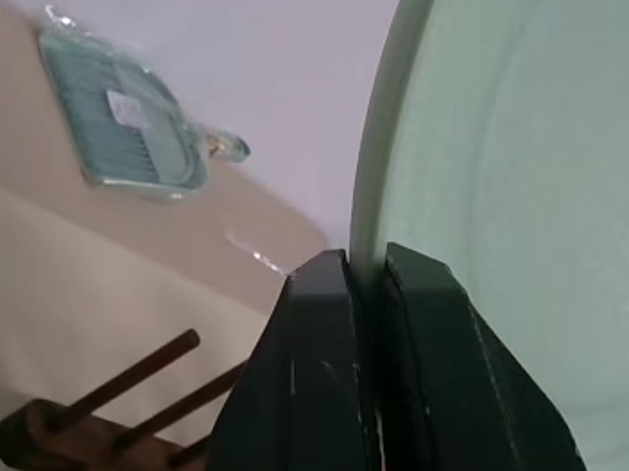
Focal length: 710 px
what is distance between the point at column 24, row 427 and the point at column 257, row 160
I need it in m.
~0.480 metres.
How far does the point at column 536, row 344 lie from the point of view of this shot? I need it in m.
~0.144 metres.
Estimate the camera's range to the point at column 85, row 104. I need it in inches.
~19.6 inches.
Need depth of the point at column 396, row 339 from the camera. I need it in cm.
~7.7 centimetres.
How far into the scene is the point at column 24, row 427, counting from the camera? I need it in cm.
~28.0 centimetres.
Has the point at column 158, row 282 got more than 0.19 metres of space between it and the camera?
Yes.
